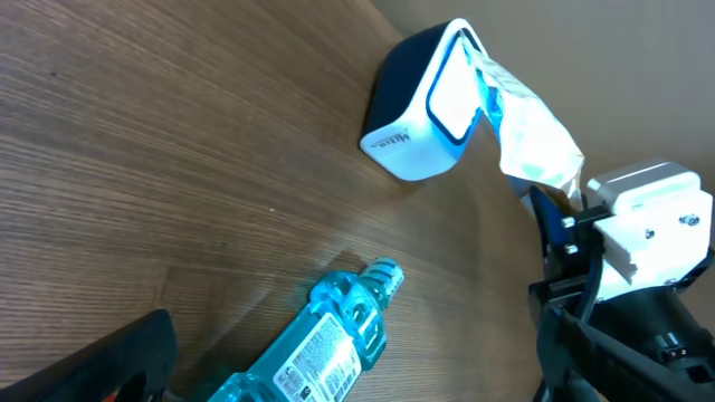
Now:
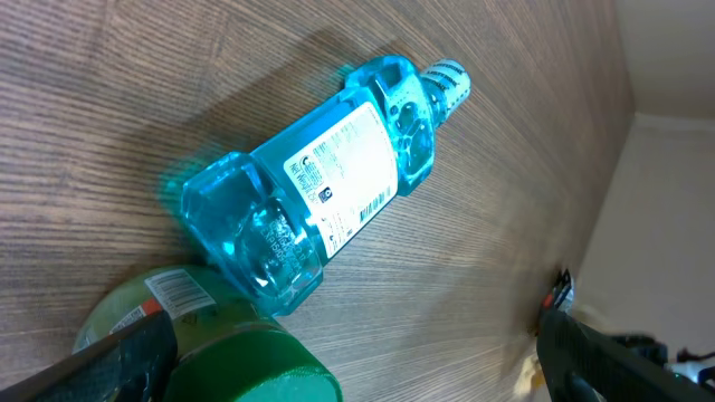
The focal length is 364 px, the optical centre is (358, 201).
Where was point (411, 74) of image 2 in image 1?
[356, 283]
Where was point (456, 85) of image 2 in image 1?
[392, 277]
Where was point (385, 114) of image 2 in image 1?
[342, 317]
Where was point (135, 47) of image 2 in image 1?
hidden
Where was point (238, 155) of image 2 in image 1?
[240, 376]
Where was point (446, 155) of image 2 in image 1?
[401, 317]
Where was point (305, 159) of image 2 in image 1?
[288, 369]
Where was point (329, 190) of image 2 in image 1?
[307, 388]
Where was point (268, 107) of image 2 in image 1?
[257, 329]
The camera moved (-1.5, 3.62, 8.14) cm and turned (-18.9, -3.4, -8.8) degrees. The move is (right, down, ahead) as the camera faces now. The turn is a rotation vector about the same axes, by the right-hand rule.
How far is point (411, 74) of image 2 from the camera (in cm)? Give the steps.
Match in image 1: (356, 283)
Lens distortion: small
With the camera's turn undone = (356, 283) rotated by (18.9, 3.4, 8.8) degrees = (374, 162)
Shift in y = 162 - 74 = 88 px
Pixels from centre = 162 - 201 = -39 px
Depth = (focal length * move down - pixels from centre * move ahead) / shift = (364 * 3.62 - (-39) * 8.14) / 88 = (1317.68 - (-317.46)) / 88 = 1635.14 / 88 = 18.6 cm
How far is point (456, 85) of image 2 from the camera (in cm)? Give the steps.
Match in image 1: (392, 277)
Lens distortion: small
With the camera's turn undone = (392, 277) rotated by (18.9, 3.4, 8.8) degrees = (411, 162)
Shift in y = 162 - 85 = 77 px
Pixels from centre = 162 - 201 = -39 px
Depth = (focal length * move down - pixels from centre * move ahead) / shift = (364 * 3.62 - (-39) * 8.14) / 77 = (1317.68 - (-317.46)) / 77 = 1635.14 / 77 = 21.2 cm
